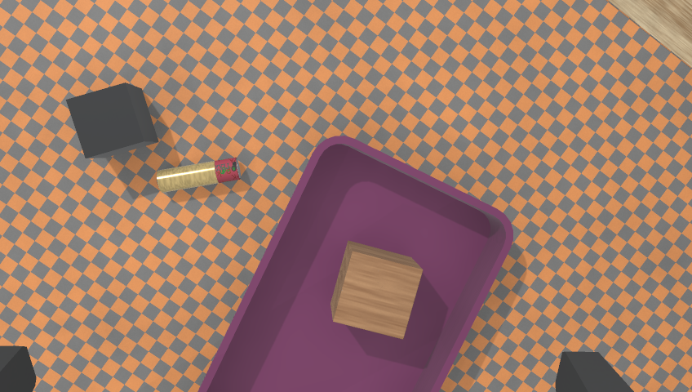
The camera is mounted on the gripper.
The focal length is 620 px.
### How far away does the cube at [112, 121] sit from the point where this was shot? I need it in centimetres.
36 centimetres.

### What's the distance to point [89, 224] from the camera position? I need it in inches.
16 inches.

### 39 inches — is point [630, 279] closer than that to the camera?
Yes.

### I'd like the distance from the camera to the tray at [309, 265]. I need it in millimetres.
402 millimetres.

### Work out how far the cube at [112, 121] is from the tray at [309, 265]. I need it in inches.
6 inches.

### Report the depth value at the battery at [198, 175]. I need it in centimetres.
38 centimetres.

